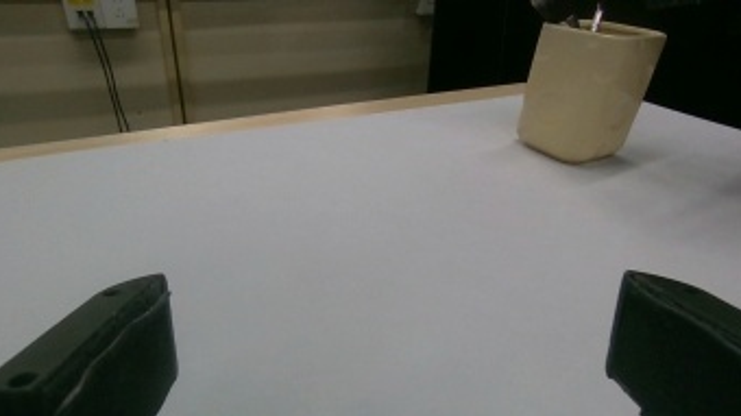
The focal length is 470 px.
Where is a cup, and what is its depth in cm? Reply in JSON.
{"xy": [591, 90], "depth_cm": 39.1}
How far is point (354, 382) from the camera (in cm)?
21.2
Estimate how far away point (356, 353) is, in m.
0.227
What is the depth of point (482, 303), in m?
0.262
